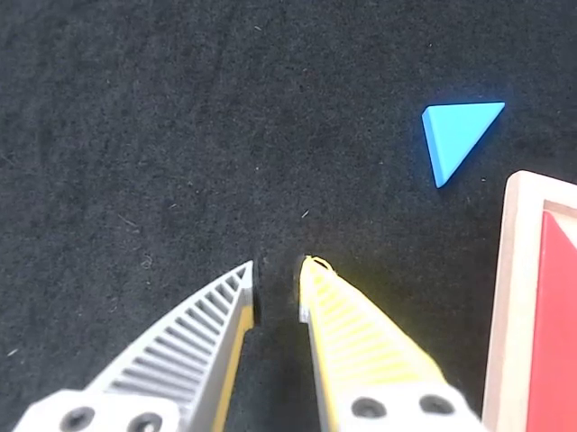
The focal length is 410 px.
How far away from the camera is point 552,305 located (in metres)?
0.149

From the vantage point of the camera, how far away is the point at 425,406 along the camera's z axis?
7.4cm

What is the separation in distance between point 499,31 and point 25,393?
244mm

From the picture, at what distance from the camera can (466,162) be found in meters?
0.171

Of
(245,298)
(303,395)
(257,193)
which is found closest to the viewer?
(245,298)

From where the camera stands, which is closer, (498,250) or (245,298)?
(245,298)

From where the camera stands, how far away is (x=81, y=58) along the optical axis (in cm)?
18.1

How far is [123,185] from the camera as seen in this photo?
0.164 metres

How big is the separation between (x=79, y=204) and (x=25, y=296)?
0.126 ft

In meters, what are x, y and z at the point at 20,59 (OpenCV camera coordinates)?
(-0.113, -0.066, 0.180)

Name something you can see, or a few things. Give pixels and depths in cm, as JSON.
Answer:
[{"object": "cloth", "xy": [135, 108], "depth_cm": 17.4}]

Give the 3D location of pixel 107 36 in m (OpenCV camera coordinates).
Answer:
(-0.077, -0.078, 0.184)

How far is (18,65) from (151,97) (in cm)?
6.1

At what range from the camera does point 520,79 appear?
18.3cm

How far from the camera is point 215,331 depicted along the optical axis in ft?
0.343

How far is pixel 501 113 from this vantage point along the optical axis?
0.178 meters

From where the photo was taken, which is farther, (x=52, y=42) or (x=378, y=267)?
(x=52, y=42)
